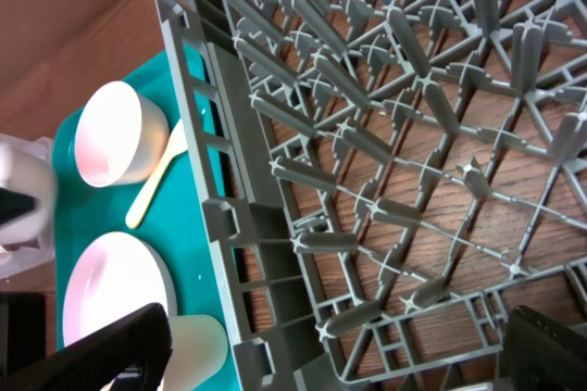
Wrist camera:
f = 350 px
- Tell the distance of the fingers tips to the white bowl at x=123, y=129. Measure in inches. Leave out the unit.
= 16.0
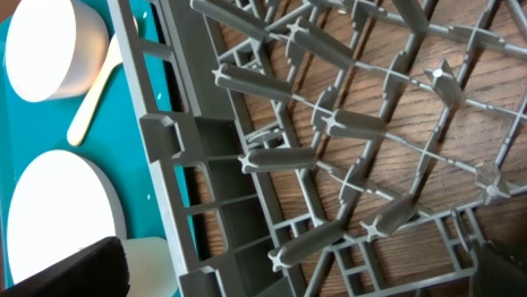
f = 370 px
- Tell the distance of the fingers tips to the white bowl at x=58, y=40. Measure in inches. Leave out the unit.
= 14.5
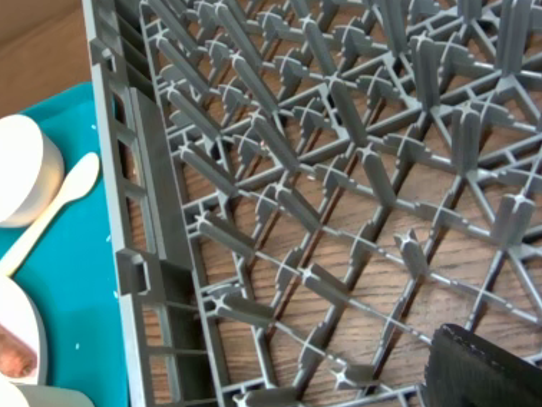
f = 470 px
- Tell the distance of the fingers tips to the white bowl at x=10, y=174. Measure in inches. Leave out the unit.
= 16.4
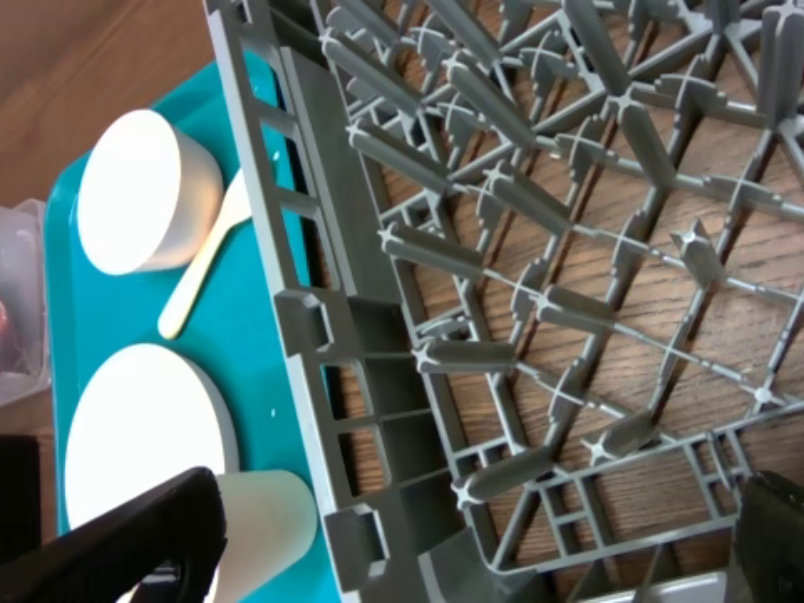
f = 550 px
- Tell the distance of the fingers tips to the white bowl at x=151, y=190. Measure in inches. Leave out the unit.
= 14.8
